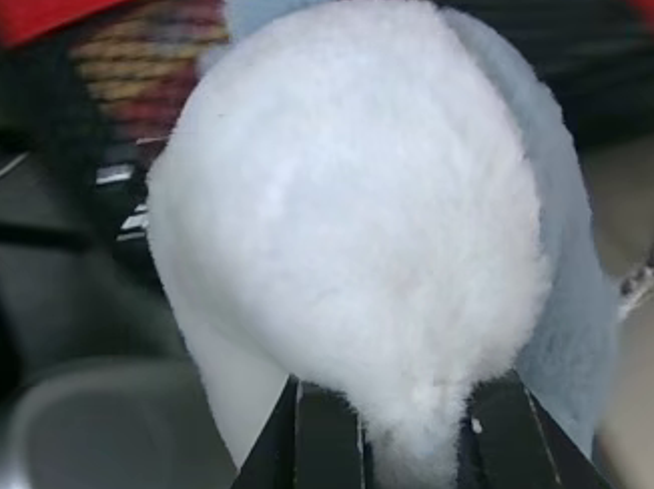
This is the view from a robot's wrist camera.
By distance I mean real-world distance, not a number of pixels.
Operator: Kindly provide the distance between point <380, 147> and point <65, 455>.
Robot: 9.3 in
Operator: How far does the camera sit from point <65, 455>?
Robot: 10.9 in
Operator: Guess how far point <386, 107> is from the lens.
Robot: 3.2 in
Operator: Estimate depth: point <183, 193>.
Robot: 3.5 in
Operator: Range to point <257, 63>?
Robot: 3.5 in
Operator: please estimate depth for point <396, 201>
Robot: 3.1 in
Operator: Point <380, 147> is how far from the camera?
Robot: 3.1 in
